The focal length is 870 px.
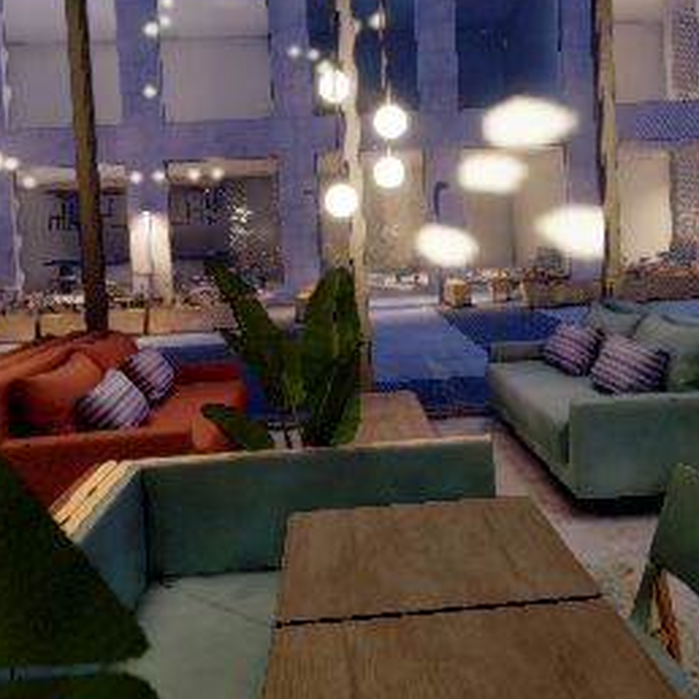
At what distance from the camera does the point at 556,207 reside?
25.0 meters

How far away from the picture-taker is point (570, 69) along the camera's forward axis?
22.9 meters

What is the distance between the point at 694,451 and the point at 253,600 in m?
2.63

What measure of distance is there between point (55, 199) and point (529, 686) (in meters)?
32.0

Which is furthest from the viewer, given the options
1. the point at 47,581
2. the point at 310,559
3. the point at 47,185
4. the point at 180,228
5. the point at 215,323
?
the point at 180,228

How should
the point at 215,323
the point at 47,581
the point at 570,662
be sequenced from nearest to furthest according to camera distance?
the point at 47,581 < the point at 570,662 < the point at 215,323

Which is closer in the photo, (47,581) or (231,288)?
(47,581)

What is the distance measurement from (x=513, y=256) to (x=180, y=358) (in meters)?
19.9

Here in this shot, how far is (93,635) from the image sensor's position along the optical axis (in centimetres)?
48

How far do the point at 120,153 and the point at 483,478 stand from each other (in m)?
21.9

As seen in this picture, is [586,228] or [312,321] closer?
[312,321]

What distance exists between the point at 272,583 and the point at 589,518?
2.19 metres

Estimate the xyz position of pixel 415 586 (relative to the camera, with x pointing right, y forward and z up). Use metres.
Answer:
(0.14, 1.82, -0.48)

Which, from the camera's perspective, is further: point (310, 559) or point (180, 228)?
point (180, 228)

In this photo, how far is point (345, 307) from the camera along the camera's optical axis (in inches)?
118

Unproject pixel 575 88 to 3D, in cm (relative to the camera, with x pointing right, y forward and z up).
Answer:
(627, 2299, 724)

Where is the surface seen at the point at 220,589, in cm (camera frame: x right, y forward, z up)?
(-38, 272, -71)

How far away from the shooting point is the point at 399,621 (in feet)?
5.48

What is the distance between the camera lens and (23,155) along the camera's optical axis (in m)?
23.0

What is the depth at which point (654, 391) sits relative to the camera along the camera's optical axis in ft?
15.3

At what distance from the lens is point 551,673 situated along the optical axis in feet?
4.74

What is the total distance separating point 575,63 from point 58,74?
18.2m

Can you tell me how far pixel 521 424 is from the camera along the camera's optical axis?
5.51 m
